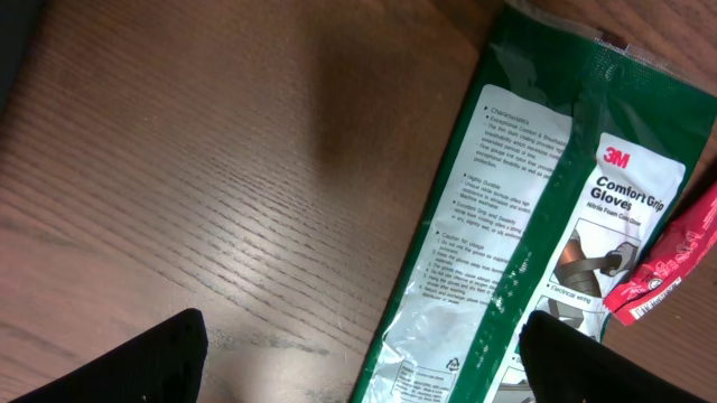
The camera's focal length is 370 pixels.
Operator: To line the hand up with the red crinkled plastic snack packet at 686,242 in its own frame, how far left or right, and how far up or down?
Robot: Aligning the claw with the red crinkled plastic snack packet at 686,242 in the gripper's own frame takes 0.182 metres right and 0.037 metres down.
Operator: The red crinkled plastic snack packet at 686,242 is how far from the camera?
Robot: Around 0.201 metres.
